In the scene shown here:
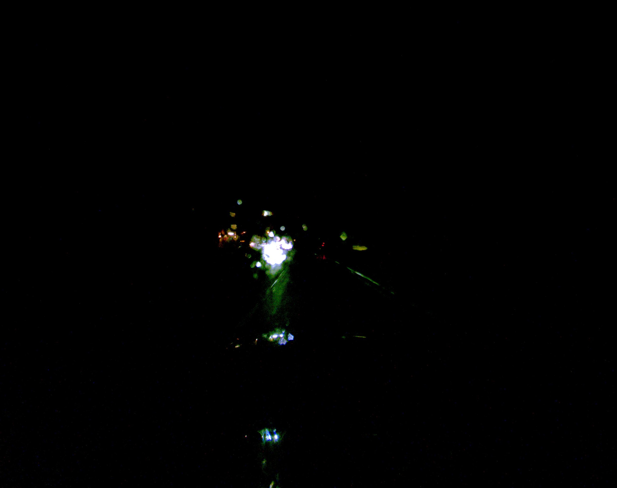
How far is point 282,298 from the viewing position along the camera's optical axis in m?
6.96

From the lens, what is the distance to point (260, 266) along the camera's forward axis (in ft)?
55.0

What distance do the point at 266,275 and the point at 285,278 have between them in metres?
1.34

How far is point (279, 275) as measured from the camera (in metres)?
11.4

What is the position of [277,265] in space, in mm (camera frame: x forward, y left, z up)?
(17403, 2634, -1714)

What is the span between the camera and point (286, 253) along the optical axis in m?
77.0

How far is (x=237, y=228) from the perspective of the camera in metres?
69.1

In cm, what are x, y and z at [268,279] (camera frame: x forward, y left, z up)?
(1025, 196, -161)

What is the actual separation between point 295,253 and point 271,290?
69831mm

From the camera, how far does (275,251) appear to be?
60274mm

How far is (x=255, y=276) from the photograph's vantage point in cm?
1115

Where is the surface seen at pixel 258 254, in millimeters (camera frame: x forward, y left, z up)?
(32616, 7686, -1614)

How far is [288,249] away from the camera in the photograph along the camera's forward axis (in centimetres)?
7718

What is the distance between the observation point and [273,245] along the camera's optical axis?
60459 mm
